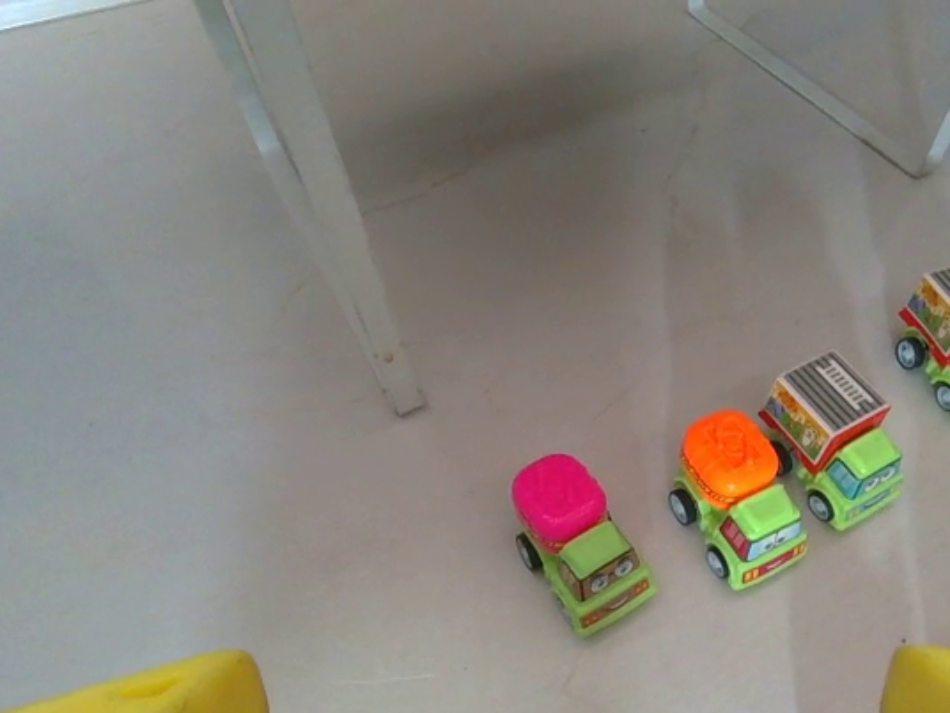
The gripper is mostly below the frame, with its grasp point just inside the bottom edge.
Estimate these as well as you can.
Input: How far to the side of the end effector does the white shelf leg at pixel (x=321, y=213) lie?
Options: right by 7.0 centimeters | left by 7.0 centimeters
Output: left by 7.0 centimeters
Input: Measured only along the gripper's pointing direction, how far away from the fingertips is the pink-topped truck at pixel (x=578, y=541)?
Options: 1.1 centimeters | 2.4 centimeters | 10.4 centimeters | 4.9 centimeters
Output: 10.4 centimeters
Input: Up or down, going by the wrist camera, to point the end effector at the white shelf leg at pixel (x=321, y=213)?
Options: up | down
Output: up
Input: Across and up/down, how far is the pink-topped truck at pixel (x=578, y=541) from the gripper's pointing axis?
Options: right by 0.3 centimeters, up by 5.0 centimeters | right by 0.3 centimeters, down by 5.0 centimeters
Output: right by 0.3 centimeters, down by 5.0 centimeters
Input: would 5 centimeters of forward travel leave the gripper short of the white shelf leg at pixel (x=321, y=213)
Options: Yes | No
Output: Yes
